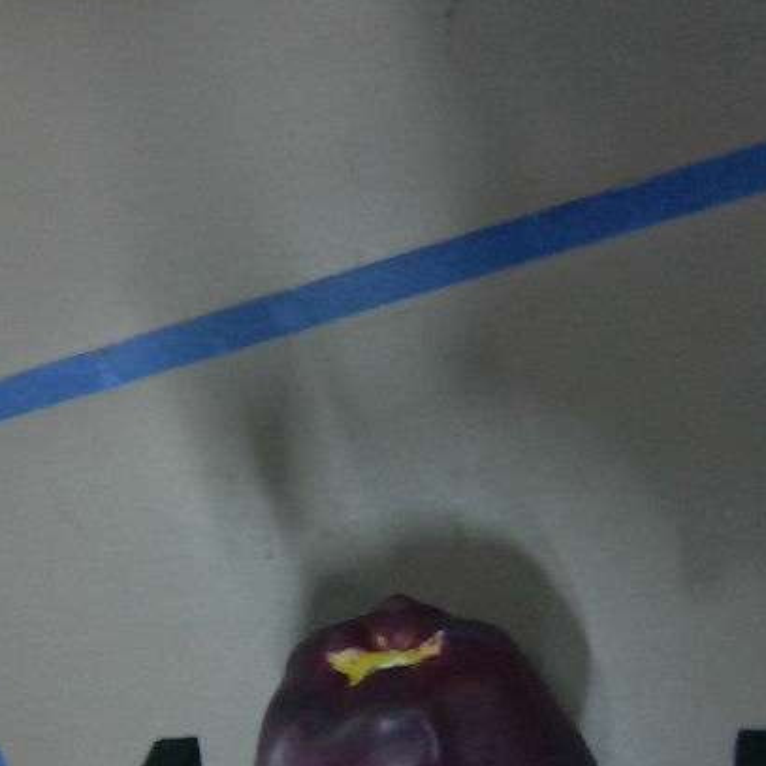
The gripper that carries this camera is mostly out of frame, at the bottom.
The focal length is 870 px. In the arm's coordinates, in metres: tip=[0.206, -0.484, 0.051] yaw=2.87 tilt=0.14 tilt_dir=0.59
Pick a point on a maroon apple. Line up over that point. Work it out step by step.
Maroon apple: pixel (420, 761)
Going straight down, the gripper lands at: (463, 738)
Error right in the picture ≈ -0.008 m
Error up in the picture ≈ -0.003 m
Picture right, in the arm's axes = (cos(yaw), sin(yaw)) = (cos(2.87), sin(2.87)) = (-0.963, 0.268)
Picture up, in the arm's axes = (-sin(yaw), cos(yaw)) = (-0.268, -0.963)
Move = error right × picture right + error up × picture up = -0.008 × (-0.963, 0.268) + (-0.003) × (-0.268, -0.963) = (0.009, 0.001) m
Goal = tip + move = (0.206, -0.484) + (0.009, 0.001) = (0.215, -0.483) m
Distance to move = √(0.009² + 0.001²) = 0.009 m
Lined up to begin with (within 0.02 m)? 0.009 < 0.02, so yes
